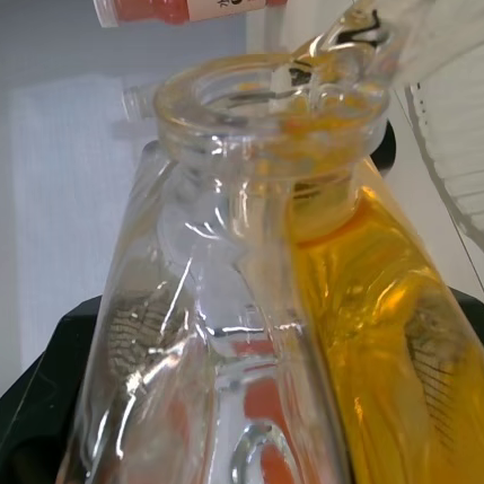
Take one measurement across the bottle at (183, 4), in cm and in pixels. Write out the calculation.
Real size ≈ 19.1 cm
Opposite edges: (95, 4), (282, 4)
Apparent size = 282 − 95 = 187 px
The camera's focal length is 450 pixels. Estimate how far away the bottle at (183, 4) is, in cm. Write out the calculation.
Distance from the camera = focal length × real size ÷ apparent size = 450 × 19.1 ÷ 187 = 46.0 cm
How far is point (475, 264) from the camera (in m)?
0.22
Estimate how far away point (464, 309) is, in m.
0.07
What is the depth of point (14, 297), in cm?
58.7
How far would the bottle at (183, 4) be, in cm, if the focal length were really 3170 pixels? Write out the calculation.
Distance from the camera = focal length × real size ÷ apparent size = 3170 × 19.1 ÷ 187 = 323.8 cm
